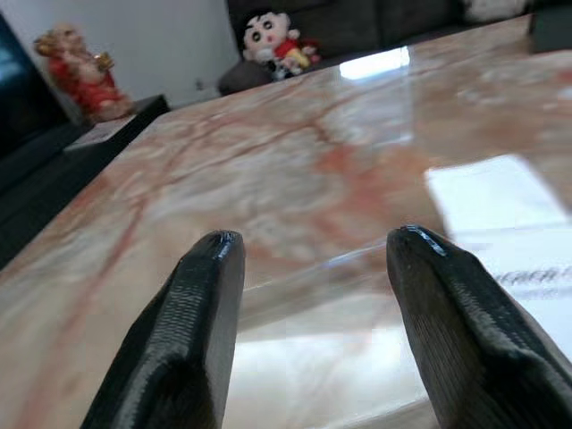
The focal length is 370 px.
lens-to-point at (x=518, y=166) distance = 228 mm.
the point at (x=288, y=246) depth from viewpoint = 282 mm.
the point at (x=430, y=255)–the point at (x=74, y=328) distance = 285 mm.
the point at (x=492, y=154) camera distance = 309 mm.
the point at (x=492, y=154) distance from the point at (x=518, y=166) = 88 mm.
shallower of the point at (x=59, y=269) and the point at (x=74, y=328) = The point at (x=74, y=328).
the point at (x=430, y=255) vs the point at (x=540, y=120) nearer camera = The point at (x=430, y=255).
